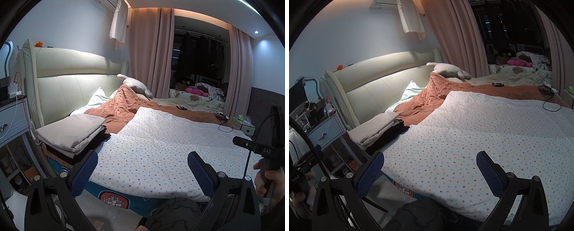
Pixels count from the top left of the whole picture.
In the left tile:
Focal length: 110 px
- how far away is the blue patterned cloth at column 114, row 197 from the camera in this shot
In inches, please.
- I'd estimate 16.7 inches.
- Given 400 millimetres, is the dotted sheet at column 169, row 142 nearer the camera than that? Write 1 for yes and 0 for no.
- 0
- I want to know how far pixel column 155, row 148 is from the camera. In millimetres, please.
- Somewhere near 582 millimetres.
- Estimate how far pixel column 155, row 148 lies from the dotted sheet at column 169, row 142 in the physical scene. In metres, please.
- 0.133 metres or so.
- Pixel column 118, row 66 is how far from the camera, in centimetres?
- 162.1 centimetres.
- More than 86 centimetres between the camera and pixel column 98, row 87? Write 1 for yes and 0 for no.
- 1
